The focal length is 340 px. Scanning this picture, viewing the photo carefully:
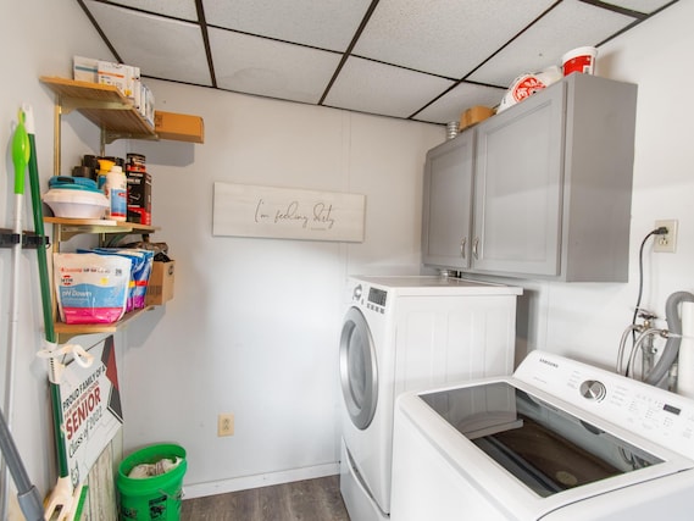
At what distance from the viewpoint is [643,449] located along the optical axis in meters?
0.85

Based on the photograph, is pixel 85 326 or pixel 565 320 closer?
pixel 85 326

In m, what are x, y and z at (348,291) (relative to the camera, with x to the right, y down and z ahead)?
(0.01, 0.17, 1.85)

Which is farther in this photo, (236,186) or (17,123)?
(236,186)

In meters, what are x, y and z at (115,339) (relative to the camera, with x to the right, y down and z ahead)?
(-1.18, 0.40, 1.73)

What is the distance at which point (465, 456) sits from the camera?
2.64 ft

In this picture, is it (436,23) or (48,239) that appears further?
(436,23)

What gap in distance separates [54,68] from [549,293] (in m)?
2.19

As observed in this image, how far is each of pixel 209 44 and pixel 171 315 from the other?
1.35 m

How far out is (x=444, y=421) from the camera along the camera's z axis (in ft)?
3.20

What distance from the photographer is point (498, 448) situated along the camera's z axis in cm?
89

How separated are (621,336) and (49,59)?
225cm

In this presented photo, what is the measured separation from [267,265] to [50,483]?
1234mm

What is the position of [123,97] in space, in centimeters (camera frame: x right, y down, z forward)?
(-75, -55, 114)

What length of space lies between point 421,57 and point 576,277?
113 cm

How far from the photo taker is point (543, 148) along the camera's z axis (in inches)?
50.5

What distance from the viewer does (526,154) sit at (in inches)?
53.8

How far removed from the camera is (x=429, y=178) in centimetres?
213

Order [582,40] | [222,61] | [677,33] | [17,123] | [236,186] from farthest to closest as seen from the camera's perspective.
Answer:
1. [236,186]
2. [222,61]
3. [582,40]
4. [677,33]
5. [17,123]

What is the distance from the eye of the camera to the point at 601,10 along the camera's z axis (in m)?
1.18

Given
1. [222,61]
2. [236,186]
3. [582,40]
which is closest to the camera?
[582,40]

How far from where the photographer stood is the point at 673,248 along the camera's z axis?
3.70 feet

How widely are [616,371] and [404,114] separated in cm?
173
